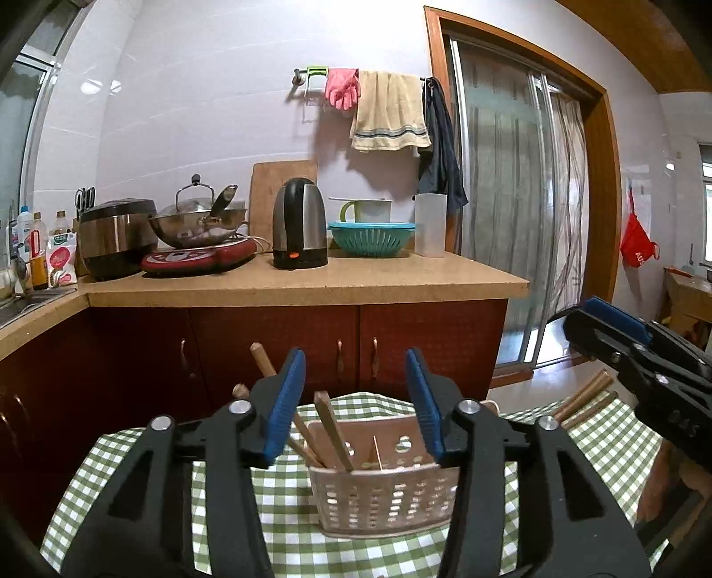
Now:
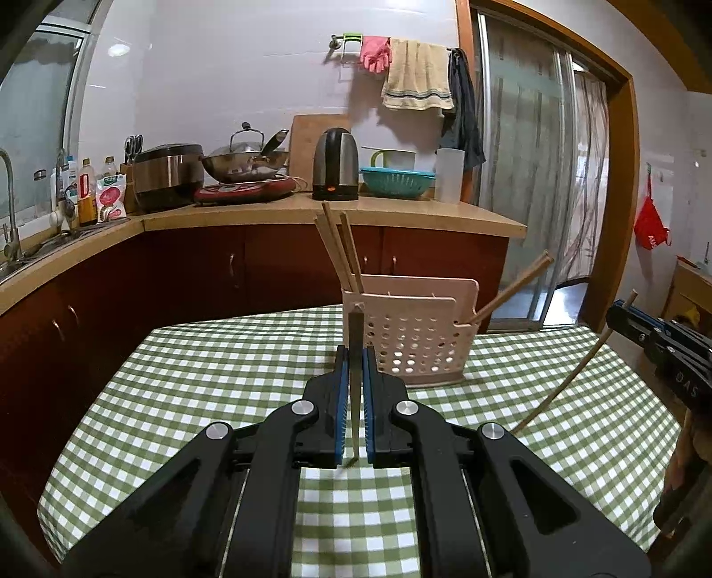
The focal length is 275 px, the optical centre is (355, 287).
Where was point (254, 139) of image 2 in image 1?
[204, 195]
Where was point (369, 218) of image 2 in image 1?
[341, 298]
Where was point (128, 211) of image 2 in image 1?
[80, 274]
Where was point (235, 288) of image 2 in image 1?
[190, 377]
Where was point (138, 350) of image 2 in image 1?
[85, 466]
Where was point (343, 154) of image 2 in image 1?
[306, 212]
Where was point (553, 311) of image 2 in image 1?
[545, 348]
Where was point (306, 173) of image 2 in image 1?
[268, 232]
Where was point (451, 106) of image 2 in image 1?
[427, 143]
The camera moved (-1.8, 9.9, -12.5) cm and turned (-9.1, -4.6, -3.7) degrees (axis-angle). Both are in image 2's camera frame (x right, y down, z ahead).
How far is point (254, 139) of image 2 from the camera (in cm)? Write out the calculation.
Match in image 1: (204, 195)
Lens distortion: too large to triangulate
Depth ≈ 73.5 cm
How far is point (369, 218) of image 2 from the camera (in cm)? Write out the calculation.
Match in image 1: (341, 298)
Lens distortion: small
Corrected for the turn = (341, 298) rotated by (9.1, 4.6, 3.7) degrees = (364, 254)
Disparity in y = 254 - 218 = 36 px
Pixels from centre = 254 - 287 = -33 px
Depth = (focal length × move down - pixels from centre × move ahead) / disparity = (275 × 9.9 - (-33) × (-12.5)) / 36 = (2722.5 - 412.5) / 36 = 2310 / 36 = 64.2 cm
